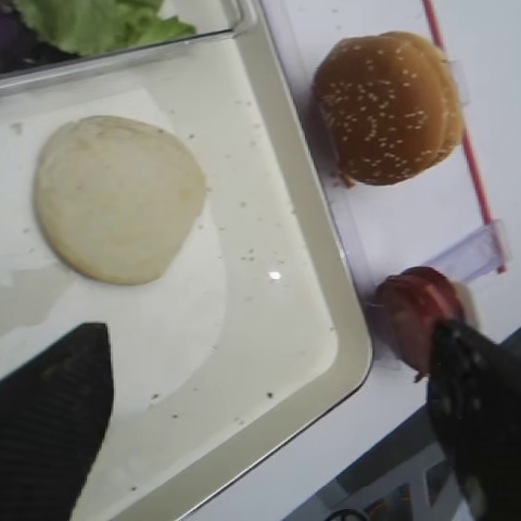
What distance is the sesame-seeded bun at x=383, y=94 from the robot's fingertips? Answer in m. Number only.
=> 0.210
